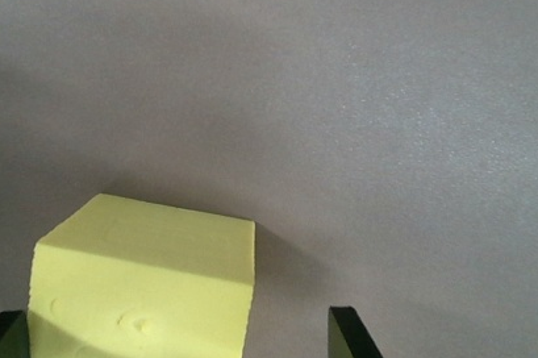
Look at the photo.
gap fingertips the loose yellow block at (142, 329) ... 1.1 inches.
